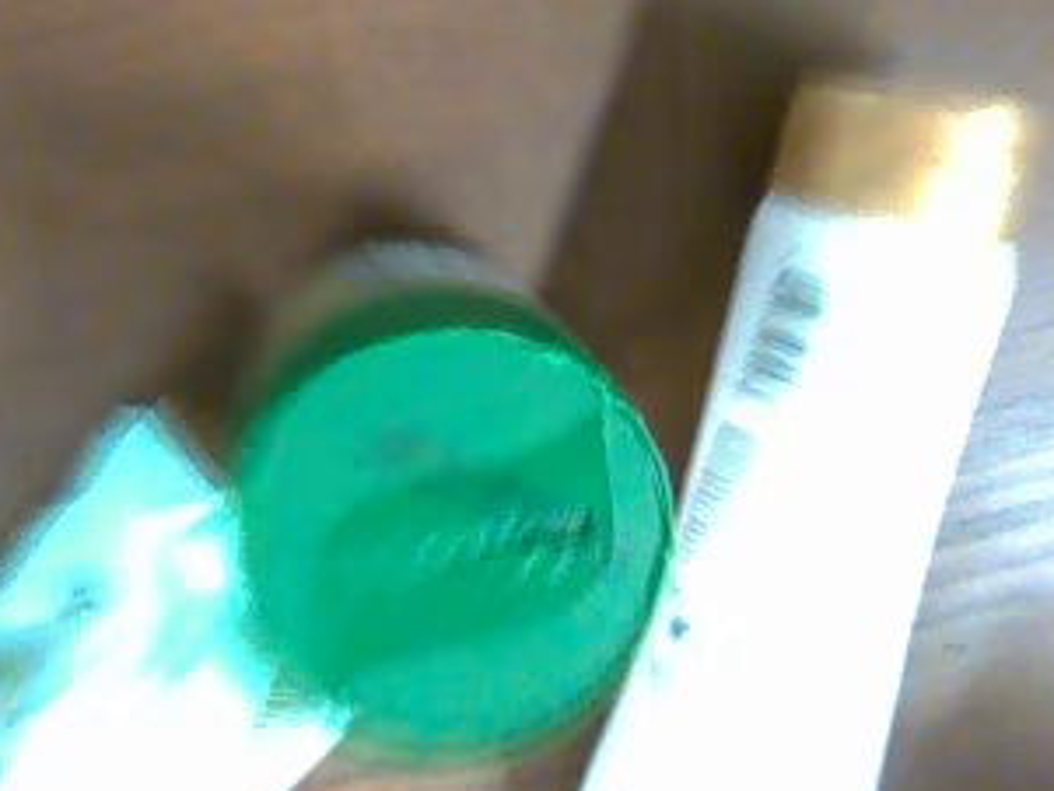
the ribbed green lid measured width ... 6.1 cm
